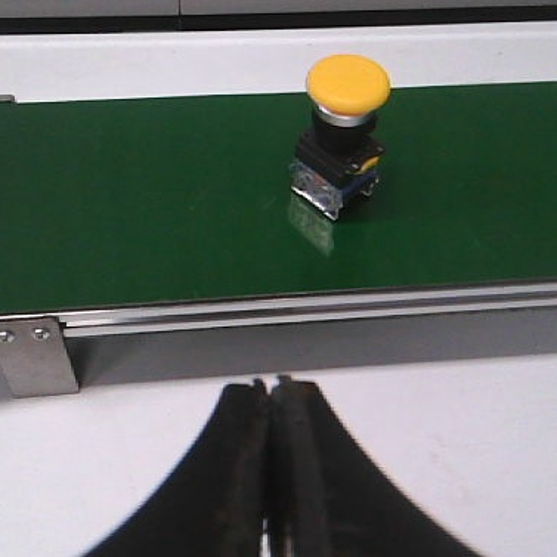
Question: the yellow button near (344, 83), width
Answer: about 0.036m

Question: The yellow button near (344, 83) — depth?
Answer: about 0.325m

